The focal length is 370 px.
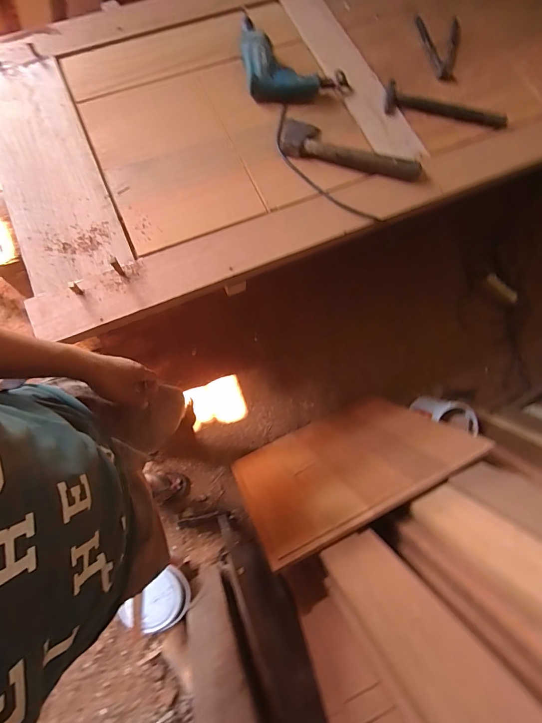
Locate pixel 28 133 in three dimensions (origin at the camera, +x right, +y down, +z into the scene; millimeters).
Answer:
(-542, -511, 836)

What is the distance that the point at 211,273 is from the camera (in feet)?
2.46

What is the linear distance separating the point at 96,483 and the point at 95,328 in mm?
400

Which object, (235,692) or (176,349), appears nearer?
(235,692)

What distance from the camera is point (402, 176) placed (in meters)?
0.82

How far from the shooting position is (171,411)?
3.188 ft

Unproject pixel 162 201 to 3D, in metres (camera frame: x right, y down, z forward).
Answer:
(-0.231, -0.340, 0.797)

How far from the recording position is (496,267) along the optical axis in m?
1.60

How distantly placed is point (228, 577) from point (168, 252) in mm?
961

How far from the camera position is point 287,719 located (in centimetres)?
64.6

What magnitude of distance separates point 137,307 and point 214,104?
542 millimetres

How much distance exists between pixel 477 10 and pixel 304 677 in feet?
5.28

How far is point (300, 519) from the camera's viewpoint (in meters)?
0.92

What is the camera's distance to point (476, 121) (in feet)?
2.89

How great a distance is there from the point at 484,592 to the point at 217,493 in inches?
36.38

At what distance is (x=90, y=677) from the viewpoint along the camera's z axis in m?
1.21

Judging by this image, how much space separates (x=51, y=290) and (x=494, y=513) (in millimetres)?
992

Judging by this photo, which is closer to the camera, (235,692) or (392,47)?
(235,692)

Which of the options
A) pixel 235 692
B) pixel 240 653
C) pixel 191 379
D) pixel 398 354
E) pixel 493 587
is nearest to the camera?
pixel 493 587

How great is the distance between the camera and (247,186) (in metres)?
0.82

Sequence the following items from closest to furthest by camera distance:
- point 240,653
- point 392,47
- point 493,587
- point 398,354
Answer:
point 493,587 → point 240,653 → point 392,47 → point 398,354

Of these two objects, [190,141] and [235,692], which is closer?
[235,692]

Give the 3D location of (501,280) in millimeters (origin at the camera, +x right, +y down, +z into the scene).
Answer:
(990, -346, 1602)
